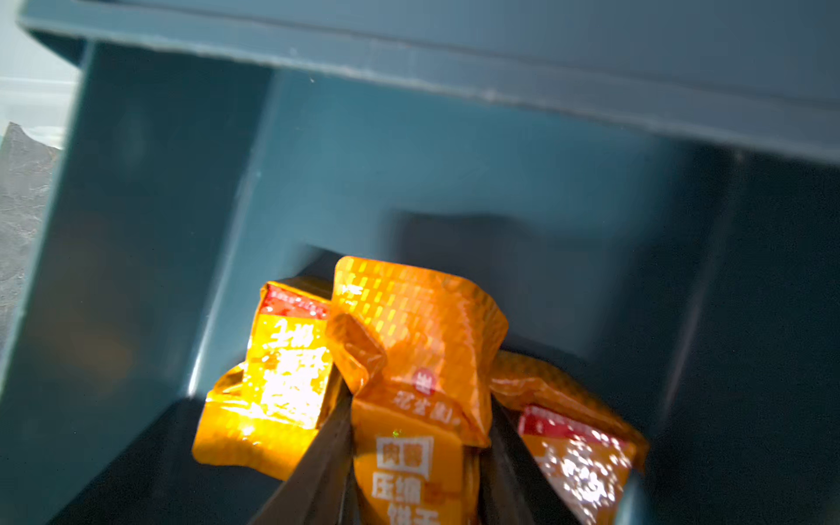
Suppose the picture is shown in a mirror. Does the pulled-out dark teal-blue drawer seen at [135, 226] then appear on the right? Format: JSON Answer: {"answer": "yes"}
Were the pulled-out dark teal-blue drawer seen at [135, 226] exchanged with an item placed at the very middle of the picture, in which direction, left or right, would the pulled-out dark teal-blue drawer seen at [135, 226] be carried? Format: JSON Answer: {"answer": "right"}
